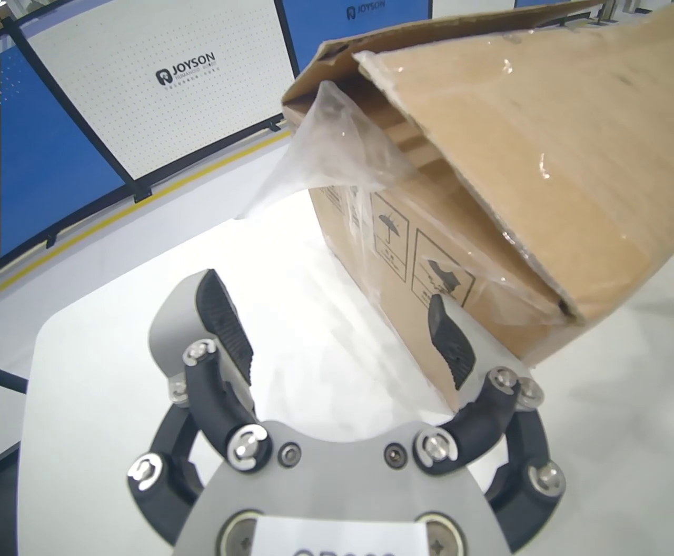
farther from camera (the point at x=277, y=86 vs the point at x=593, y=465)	the point at x=277, y=86
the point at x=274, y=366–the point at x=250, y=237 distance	19.6cm
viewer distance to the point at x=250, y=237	35.8cm
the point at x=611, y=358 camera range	19.1cm
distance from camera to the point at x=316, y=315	26.7cm
